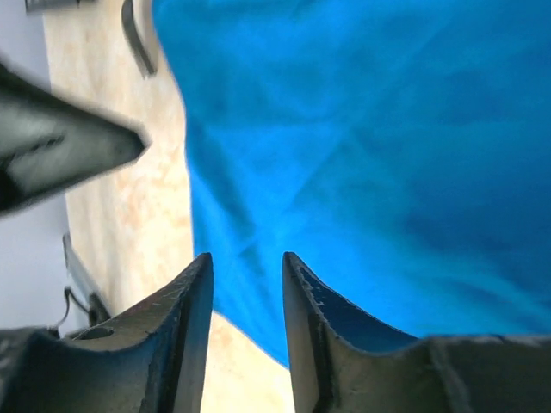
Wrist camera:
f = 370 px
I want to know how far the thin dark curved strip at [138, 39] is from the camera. The camera is 30.2 centimetres from the thin dark curved strip at [138, 39].
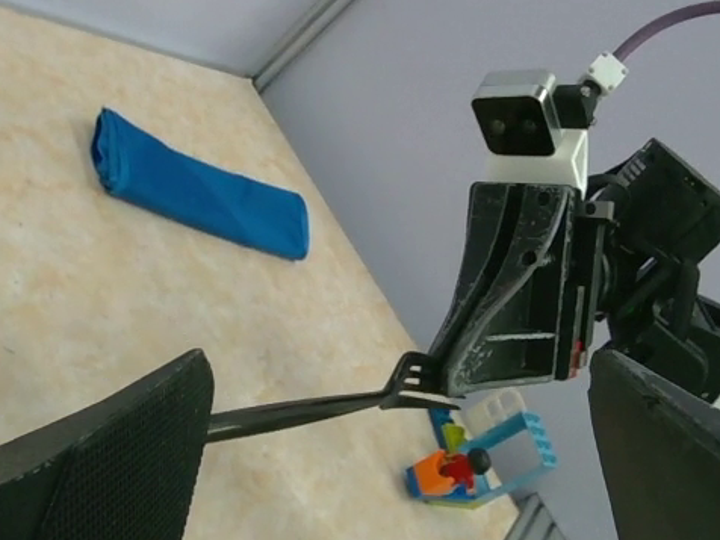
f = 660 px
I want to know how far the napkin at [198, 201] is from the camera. The camera is 65.4 centimetres from the napkin at [198, 201].
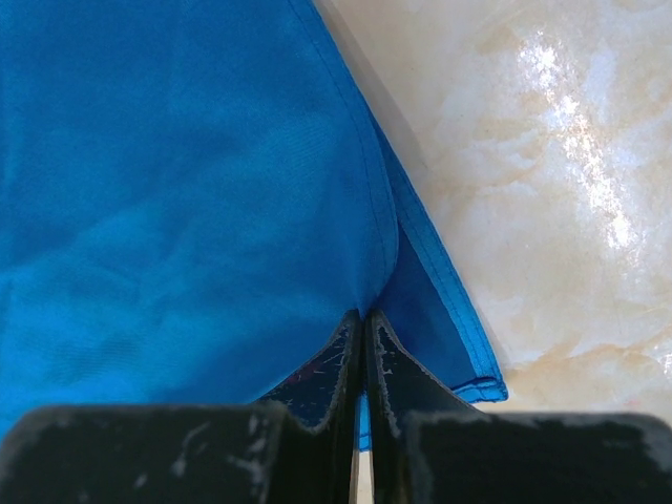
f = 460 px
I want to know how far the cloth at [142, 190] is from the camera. The camera is 16.1 centimetres from the cloth at [142, 190].
